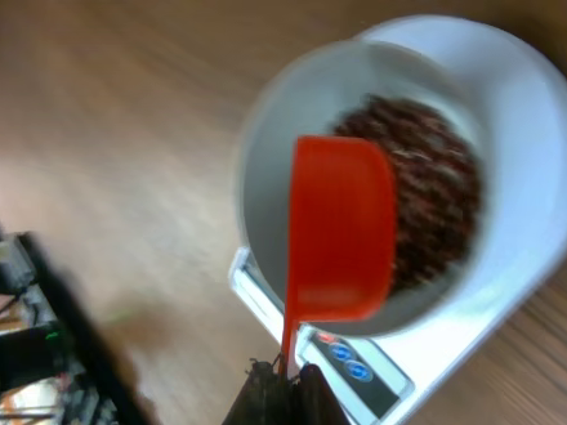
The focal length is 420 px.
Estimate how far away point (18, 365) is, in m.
0.44
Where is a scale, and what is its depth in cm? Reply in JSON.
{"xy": [388, 368], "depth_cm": 23.4}
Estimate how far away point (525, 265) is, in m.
0.18
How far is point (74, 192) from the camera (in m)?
0.50
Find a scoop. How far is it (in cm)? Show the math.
Position in the image: (342, 195)
Edge pixels: (289, 254), (392, 260)
Apparent size = sqrt((392 - 289)^2 + (260 - 254)^2) = 103 px
Physical size ≈ 2.5 cm
Depth = focal length * physical size / apparent size = 420 * 2.5 / 103 = 10.2 cm
